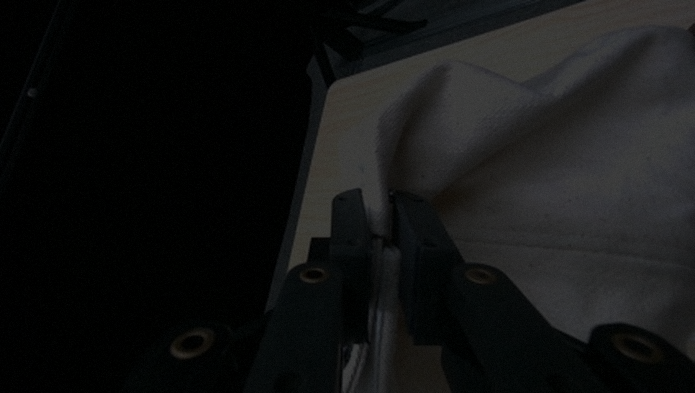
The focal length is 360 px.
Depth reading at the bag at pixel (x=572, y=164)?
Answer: 14.5 centimeters
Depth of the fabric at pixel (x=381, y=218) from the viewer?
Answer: 10.1 centimeters
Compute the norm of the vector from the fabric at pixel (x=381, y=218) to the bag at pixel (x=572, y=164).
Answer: 9.6 centimeters
